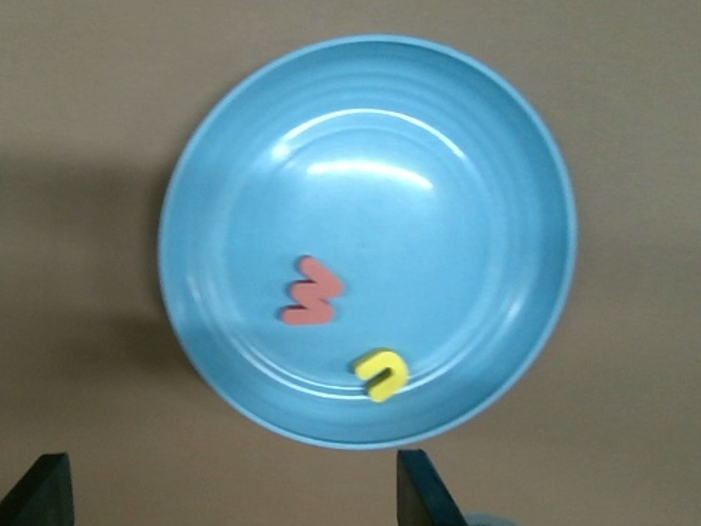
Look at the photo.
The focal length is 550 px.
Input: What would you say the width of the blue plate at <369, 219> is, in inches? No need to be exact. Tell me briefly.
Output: The blue plate at <369, 219> has a width of 8 inches.
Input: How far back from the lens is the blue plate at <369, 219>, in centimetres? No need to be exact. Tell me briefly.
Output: In camera coordinates, the blue plate at <369, 219> has a depth of 27 centimetres.
